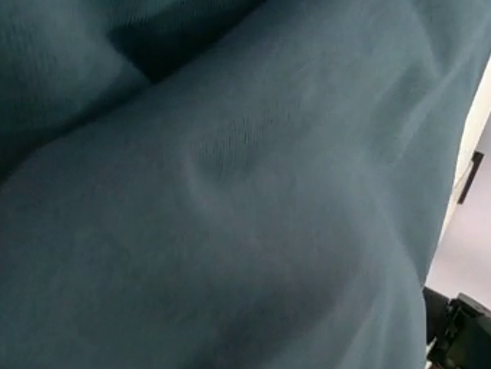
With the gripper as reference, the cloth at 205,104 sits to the left.
